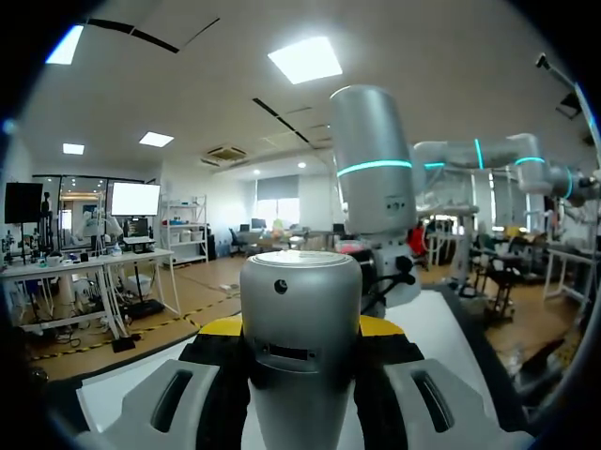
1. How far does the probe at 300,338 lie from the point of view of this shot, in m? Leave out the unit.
0.07
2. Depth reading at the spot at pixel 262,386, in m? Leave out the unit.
0.07
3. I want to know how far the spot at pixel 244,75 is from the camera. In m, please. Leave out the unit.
1.61
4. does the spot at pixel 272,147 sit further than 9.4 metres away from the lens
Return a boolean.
False
